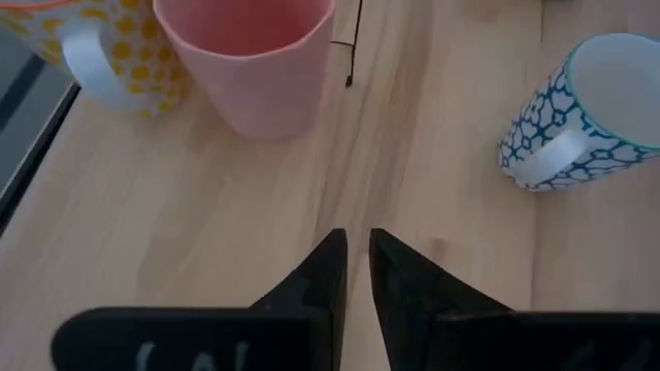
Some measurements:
**Question:** If the pink mug @ [251, 42] is pushed straight away from the handle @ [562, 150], which way does the pink mug @ [251, 42] slide in the image, right or left?
**Answer:** Left.

**Question:** One person says the pink mug @ [251, 42] is left of the patterned mug @ [583, 134] in the camera view; another says right. Which word did the correct person use: left or right?
**Answer:** Left.

**Question:** On which side of the patterned mug @ [583, 134], left or right as the camera sees it, should a brace go so it doesn't tip when the gripper pushes it sideways?
**Answer:** Right.

**Question:** If this photo were rotated 180 degrees, would the handle end up left of centre?
**Answer:** Yes.

